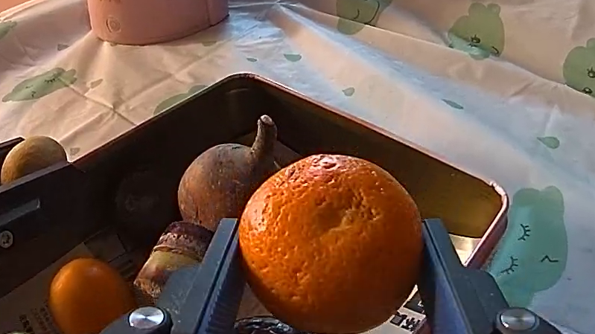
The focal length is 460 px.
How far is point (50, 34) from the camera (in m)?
0.38
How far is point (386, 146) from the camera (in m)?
0.19
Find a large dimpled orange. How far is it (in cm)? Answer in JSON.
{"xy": [328, 231], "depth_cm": 9.6}
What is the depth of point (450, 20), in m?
0.34
